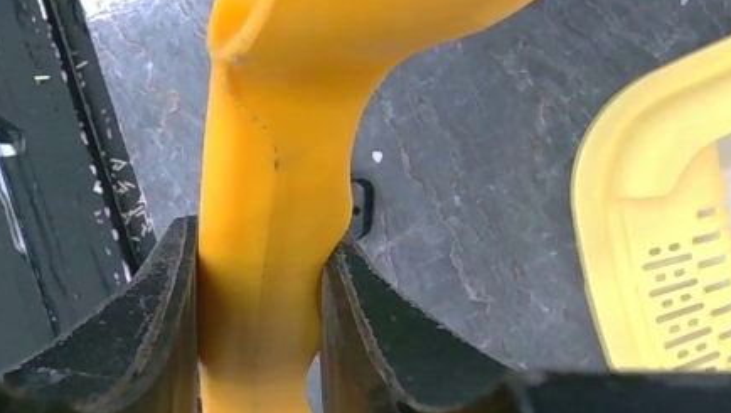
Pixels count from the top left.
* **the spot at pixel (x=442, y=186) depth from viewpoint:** 45.9 centimetres
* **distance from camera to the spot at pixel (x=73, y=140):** 44.7 centimetres
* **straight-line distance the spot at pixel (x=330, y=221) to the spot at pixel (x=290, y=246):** 0.8 centimetres
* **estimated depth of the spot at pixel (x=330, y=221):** 11.6 centimetres
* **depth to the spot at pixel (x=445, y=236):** 46.3 centimetres
